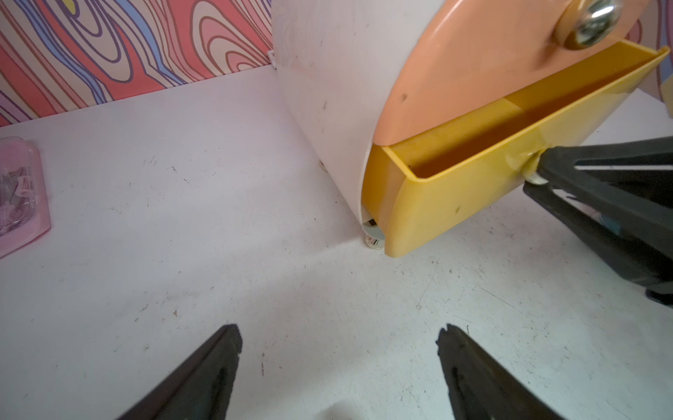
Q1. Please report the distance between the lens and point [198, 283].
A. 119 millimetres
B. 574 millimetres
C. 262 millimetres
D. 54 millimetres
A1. C

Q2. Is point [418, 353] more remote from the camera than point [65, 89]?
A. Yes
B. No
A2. B

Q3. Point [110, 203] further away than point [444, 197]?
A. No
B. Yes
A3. B

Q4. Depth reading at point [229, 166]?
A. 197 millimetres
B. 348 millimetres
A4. B

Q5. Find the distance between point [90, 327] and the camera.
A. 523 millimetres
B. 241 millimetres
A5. B

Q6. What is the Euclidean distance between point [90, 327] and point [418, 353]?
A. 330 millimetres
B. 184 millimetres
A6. A

